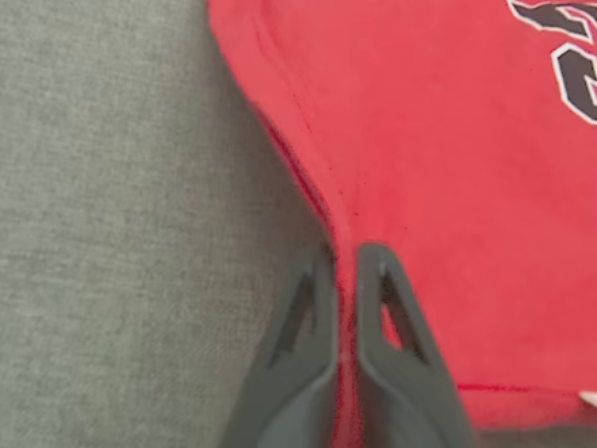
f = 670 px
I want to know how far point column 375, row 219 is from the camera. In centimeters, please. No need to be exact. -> 16
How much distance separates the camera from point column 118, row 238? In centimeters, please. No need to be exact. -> 16
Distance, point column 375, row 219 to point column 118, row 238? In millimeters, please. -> 61
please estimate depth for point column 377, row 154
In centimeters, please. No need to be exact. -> 18
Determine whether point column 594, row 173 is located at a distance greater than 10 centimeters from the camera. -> Yes.
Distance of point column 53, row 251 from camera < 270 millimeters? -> Yes.
